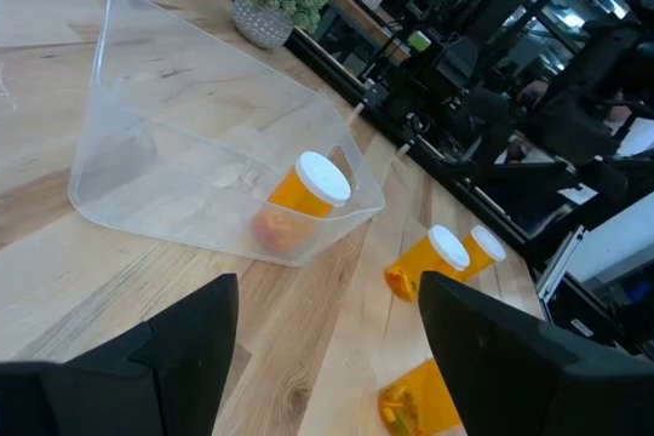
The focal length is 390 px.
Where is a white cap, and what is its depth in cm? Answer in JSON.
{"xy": [322, 177], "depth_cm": 27.4}
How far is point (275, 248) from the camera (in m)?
0.280
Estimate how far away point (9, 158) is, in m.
0.216
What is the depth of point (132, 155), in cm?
19.5
